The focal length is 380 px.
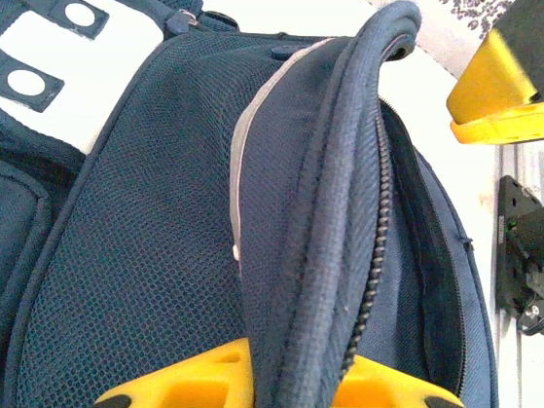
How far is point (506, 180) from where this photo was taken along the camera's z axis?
1.569ft

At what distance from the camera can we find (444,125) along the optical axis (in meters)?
0.488

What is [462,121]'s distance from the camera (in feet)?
0.590

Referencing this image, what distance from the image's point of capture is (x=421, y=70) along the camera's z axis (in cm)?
52.8

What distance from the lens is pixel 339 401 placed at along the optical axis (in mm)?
71

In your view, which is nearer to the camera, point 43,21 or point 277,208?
point 277,208

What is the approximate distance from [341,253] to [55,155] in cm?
14.1

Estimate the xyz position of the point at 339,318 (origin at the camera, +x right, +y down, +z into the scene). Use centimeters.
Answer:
(1.1, 2.0, 6.5)

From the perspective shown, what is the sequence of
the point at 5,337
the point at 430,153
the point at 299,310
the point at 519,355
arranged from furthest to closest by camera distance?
the point at 430,153
the point at 519,355
the point at 5,337
the point at 299,310

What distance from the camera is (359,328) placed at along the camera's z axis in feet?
0.220

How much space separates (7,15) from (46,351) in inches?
6.31

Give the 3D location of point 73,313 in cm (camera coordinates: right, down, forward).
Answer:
(-6.5, 3.6, 12.4)

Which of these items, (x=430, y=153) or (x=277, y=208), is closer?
(x=277, y=208)

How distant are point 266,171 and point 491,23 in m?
0.636

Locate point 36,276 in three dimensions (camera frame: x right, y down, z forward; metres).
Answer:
(-0.080, 0.025, 0.129)

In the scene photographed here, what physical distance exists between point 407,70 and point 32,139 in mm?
473

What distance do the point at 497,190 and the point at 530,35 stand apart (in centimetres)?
37.7

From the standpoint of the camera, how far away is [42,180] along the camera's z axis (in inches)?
6.25

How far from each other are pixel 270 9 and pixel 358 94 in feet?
1.281

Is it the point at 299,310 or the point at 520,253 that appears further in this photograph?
the point at 520,253

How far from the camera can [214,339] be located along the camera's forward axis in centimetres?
12.3

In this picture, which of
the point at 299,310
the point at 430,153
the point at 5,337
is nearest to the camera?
the point at 299,310

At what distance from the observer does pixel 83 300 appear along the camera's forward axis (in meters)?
0.127
